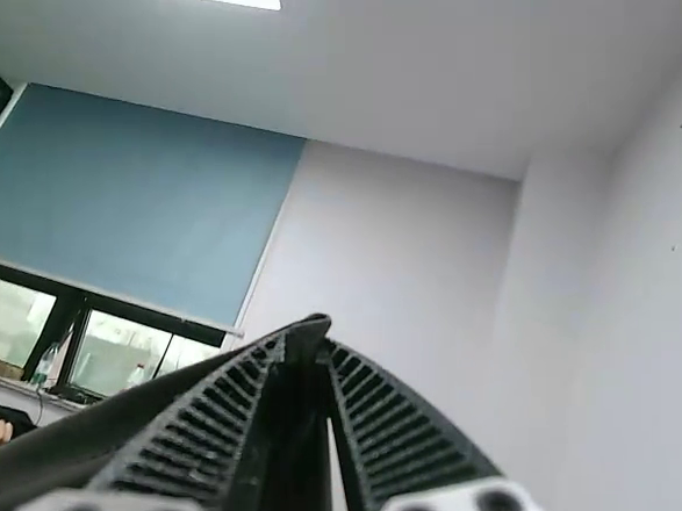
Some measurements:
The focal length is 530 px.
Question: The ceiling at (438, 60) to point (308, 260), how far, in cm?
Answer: 80 centimetres

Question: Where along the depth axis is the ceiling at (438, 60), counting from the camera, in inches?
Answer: 60 inches

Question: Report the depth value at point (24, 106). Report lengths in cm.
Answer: 233 centimetres

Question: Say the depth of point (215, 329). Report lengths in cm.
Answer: 188 centimetres

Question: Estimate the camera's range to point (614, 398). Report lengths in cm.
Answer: 119 centimetres

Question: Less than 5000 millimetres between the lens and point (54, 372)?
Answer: yes

